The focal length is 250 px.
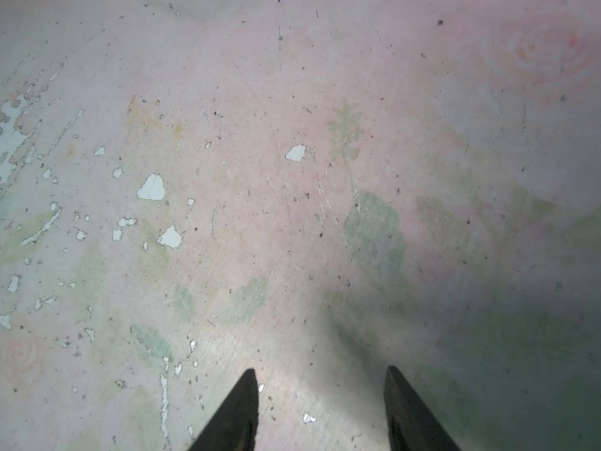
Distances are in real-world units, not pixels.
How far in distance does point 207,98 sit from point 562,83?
0.20m

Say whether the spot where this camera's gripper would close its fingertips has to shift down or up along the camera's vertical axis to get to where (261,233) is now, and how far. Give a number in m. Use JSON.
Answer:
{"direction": "up", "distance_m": 0.048}

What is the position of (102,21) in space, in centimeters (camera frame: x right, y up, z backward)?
(-15.1, 14.7, -20.8)

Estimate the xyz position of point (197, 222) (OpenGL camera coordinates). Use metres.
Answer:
(-0.064, 0.001, -0.163)

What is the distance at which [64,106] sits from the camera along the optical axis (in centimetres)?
20.7

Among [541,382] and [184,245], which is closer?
[541,382]

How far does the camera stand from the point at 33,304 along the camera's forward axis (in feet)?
0.62

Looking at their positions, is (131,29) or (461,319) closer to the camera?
(461,319)

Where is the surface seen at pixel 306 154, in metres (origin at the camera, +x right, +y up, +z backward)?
(0.004, 0.039, -0.150)

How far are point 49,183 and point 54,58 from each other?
0.319 ft

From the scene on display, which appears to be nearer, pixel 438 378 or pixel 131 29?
pixel 438 378

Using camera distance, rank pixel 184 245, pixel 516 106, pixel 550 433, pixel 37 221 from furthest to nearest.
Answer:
pixel 37 221 > pixel 184 245 > pixel 516 106 > pixel 550 433

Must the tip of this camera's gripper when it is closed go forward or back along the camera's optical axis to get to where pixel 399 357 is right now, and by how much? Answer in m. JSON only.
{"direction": "forward", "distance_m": 0.030}

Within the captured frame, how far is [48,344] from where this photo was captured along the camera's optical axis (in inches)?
7.10

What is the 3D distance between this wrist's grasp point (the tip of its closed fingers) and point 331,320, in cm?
4.3

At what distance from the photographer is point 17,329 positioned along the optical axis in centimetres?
18.9

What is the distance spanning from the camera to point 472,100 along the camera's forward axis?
130 millimetres

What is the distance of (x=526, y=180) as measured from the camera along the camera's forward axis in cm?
11.9

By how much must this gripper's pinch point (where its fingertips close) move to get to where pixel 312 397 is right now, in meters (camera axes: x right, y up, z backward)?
(0.002, -0.032, -0.038)

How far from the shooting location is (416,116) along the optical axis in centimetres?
13.7

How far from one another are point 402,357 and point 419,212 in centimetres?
6.9

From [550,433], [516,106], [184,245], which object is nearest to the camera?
[550,433]

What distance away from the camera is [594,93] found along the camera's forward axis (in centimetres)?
11.6

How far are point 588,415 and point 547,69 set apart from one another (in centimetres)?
15.3

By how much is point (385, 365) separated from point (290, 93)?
15.4cm

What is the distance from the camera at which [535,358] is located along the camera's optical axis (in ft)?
0.35

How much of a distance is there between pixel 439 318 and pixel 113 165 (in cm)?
22.5
